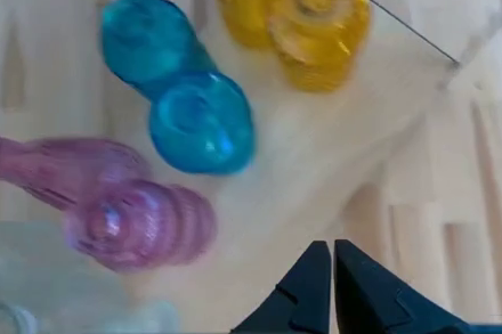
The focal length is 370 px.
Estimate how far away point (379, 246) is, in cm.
35.2
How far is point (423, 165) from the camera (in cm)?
35.6
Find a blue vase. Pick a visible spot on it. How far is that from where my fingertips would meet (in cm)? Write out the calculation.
Where the fingertips would meet: pixel (330, 255), depth ≈ 10.9 cm
Blue vase: pixel (202, 129), depth ≈ 23.2 cm
Ahead = object depth − fingertip depth = 23.2 − 10.9 = 12.3 cm
Right of the fingertips ≈ -6.8 cm
Down from the fingertips ≈ -5.8 cm
Total distance = √(ahead² + right² + down²) = √(12.3² + (-6.8)² + (-5.8)²) = 15.2 cm
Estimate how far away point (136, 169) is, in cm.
29.8
